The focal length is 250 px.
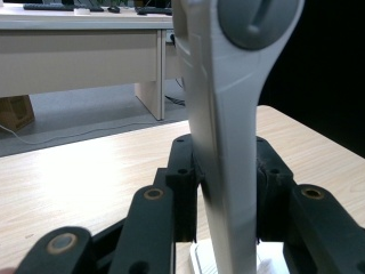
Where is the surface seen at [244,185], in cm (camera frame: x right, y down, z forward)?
(1.7, 1.3, 6.6)

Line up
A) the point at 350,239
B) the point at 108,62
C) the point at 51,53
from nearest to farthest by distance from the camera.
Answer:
the point at 350,239
the point at 51,53
the point at 108,62

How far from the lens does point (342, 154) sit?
0.519 metres

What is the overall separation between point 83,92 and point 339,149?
2.316m

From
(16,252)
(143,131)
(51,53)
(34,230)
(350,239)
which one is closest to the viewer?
(350,239)

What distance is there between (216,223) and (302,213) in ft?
0.100

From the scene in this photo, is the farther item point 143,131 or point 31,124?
point 31,124

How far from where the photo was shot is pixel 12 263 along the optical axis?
0.295 m

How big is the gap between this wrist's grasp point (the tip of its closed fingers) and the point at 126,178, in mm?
342

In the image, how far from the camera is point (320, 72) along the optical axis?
1207mm

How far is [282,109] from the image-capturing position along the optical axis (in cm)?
145.9

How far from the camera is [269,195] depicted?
77mm

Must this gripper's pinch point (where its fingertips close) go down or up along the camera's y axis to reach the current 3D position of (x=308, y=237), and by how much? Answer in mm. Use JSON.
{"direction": "down", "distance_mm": 18}

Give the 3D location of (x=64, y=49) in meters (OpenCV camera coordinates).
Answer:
(-0.673, -0.499, 1.446)

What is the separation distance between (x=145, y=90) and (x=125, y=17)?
2.280 feet

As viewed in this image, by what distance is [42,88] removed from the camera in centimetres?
151.6

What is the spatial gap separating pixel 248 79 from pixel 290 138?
0.568 metres

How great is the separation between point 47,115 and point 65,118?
0.494 feet

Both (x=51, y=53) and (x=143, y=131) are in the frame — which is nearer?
(x=143, y=131)

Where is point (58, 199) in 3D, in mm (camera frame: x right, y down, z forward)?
(-186, 94, 382)

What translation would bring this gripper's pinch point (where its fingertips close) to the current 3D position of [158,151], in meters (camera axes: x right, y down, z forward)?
(-0.064, 0.022, 0.390)

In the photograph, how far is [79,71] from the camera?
1546 mm

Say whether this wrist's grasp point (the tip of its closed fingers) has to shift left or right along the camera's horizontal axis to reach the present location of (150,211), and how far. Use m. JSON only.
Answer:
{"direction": "left", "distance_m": 0.026}

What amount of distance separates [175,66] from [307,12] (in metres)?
0.905

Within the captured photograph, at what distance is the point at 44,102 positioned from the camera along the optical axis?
85.66 inches

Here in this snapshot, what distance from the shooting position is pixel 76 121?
1.912 metres

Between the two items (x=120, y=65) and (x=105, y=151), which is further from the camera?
(x=120, y=65)
